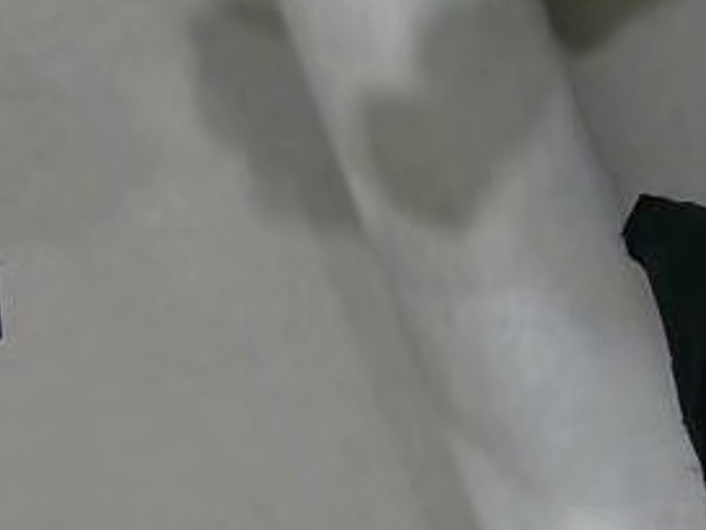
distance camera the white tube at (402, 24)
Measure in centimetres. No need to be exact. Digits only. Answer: 14
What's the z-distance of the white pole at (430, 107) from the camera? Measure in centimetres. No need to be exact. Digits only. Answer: 15
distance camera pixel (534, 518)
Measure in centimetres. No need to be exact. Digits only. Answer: 17
